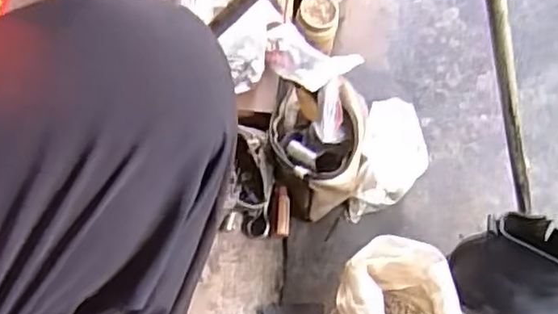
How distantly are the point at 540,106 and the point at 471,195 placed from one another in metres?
0.164

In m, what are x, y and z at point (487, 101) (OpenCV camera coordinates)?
(0.266, -0.068, 0.825)

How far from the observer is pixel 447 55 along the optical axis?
2.744ft

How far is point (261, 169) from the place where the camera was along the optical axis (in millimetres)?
694

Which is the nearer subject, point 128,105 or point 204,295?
point 128,105

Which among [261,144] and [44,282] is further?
[261,144]

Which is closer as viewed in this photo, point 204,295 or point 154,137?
point 154,137

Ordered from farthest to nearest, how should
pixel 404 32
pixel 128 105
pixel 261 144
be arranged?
pixel 404 32, pixel 261 144, pixel 128 105

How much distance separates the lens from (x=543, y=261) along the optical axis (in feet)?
2.017

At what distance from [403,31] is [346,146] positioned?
24.8cm

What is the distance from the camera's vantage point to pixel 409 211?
0.758m

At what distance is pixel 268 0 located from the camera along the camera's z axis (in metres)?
0.733

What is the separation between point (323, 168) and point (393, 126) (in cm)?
9.8

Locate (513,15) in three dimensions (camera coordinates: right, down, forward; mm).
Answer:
(312, -185, 873)

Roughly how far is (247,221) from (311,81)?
175 mm

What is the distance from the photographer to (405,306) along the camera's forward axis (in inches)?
27.80

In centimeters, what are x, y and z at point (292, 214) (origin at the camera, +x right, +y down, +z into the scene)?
(1.6, 7.0, 74.8)

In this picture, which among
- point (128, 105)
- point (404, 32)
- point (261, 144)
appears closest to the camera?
point (128, 105)

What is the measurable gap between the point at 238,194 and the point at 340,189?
0.112m

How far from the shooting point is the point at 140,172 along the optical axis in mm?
311

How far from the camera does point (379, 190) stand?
0.732m

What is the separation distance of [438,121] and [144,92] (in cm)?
56.5

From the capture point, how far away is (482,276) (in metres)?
0.662
